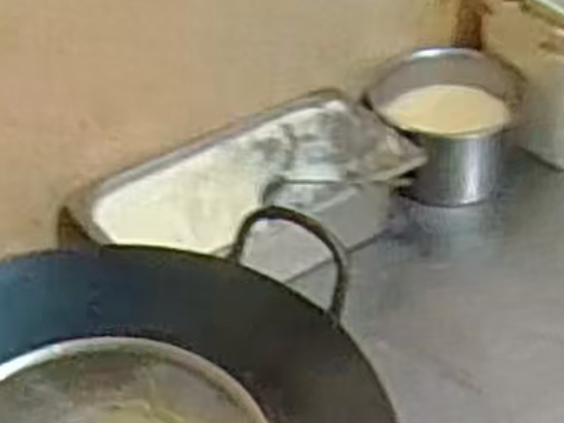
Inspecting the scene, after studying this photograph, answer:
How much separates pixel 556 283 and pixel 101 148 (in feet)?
1.57

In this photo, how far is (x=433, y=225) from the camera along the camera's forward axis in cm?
112.5

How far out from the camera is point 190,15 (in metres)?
1.06

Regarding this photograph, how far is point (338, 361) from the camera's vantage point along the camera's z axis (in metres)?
0.73

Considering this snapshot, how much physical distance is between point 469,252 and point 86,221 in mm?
390

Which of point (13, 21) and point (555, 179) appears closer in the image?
point (13, 21)

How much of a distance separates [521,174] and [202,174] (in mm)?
365

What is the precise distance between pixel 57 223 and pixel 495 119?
1.620ft

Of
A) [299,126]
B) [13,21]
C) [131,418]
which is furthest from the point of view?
[299,126]

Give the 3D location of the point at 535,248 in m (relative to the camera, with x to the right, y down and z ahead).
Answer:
(0.273, 0.039, 1.101)

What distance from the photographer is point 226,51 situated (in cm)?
109.8

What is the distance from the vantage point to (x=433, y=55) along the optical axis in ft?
3.92

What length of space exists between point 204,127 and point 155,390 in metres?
0.42

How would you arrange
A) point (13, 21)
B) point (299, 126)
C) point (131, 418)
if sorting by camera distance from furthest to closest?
1. point (299, 126)
2. point (13, 21)
3. point (131, 418)

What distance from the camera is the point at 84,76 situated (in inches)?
40.67

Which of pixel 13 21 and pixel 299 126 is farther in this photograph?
pixel 299 126

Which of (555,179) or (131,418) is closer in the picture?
(131,418)

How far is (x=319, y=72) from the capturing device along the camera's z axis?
1173 mm

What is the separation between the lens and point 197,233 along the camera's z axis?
1.07m

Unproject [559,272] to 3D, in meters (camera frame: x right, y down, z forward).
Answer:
(0.291, 0.063, 1.068)

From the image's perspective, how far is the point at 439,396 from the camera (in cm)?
94.6

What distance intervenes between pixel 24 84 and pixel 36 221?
5.59 inches

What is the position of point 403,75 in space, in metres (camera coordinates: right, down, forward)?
(0.142, -0.159, 1.220)
